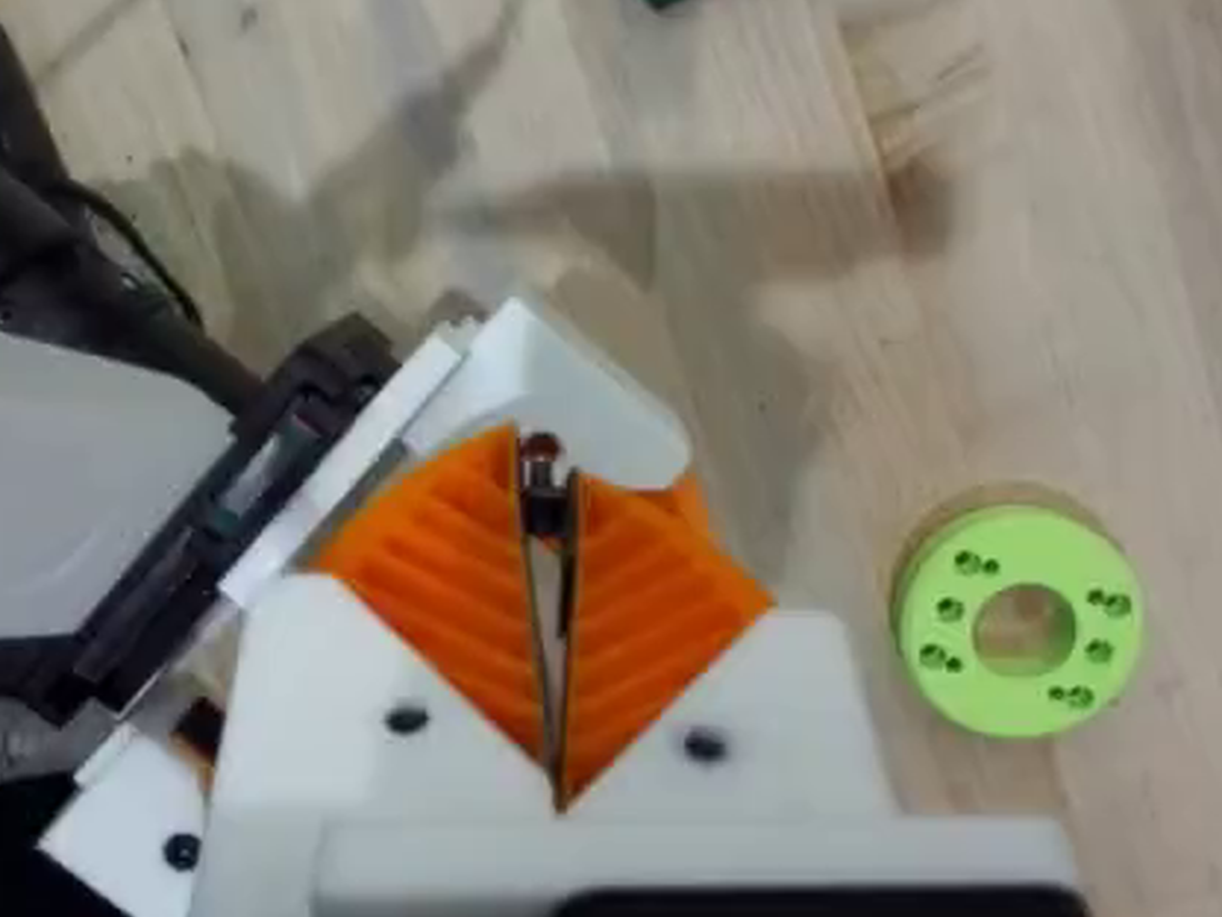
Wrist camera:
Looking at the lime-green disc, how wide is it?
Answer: 8.9 centimeters
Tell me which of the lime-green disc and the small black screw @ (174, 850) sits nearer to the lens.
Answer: the small black screw
